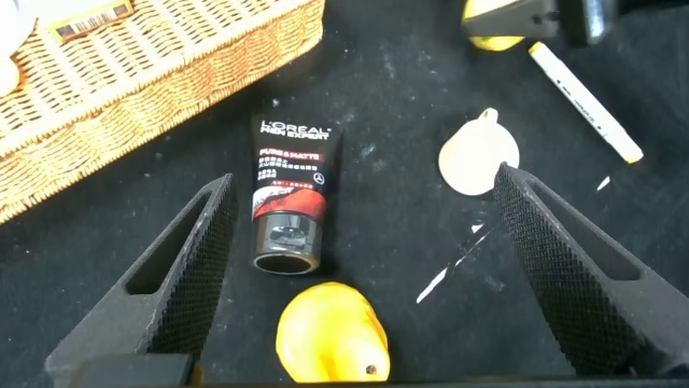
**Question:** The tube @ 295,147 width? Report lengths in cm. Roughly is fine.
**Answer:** 5 centimetres

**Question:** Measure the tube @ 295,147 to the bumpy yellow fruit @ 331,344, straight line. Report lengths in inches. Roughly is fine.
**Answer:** 6 inches

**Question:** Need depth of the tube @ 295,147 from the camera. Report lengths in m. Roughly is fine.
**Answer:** 0.27 metres

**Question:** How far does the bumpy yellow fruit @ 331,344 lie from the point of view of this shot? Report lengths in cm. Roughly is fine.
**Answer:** 19 centimetres

